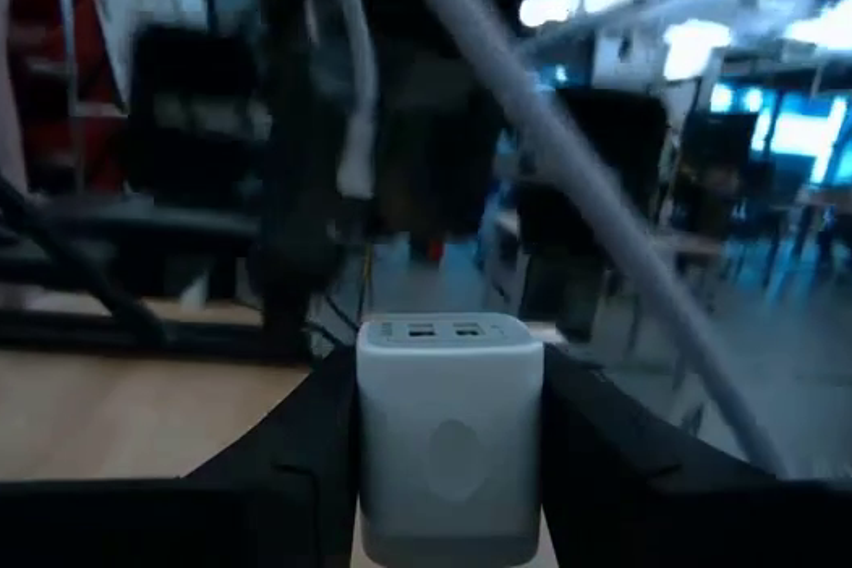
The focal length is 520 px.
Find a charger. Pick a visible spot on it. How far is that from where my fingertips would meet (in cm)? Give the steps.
Where the fingertips would meet: pixel (444, 366), depth ≈ 10.9 cm
Charger: pixel (451, 421), depth ≈ 8.2 cm
Ahead = object depth - fingertip depth = 8.2 - 10.9 = -2.7 cm
Right of the fingertips ≈ -0.2 cm
Down from the fingertips ≈ 0.4 cm
Straight-line distance = √(ahead² + right² + down²) = √((-2.7)² + (-0.2)² + 0.4²) = 2.7 cm
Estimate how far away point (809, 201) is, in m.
3.633
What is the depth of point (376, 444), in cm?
8.2
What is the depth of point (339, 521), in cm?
7.2
